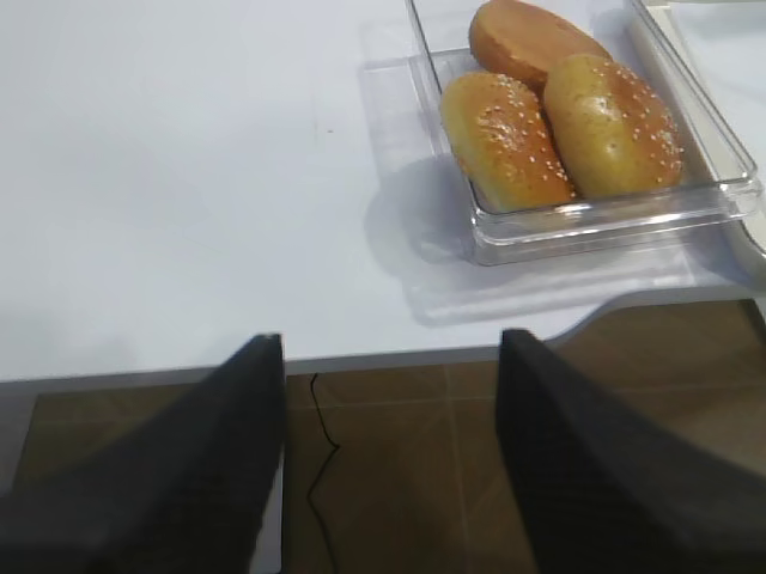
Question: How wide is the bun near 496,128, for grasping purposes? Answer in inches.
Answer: 1.9 in

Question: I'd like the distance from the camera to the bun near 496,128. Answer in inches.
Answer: 11.5 in

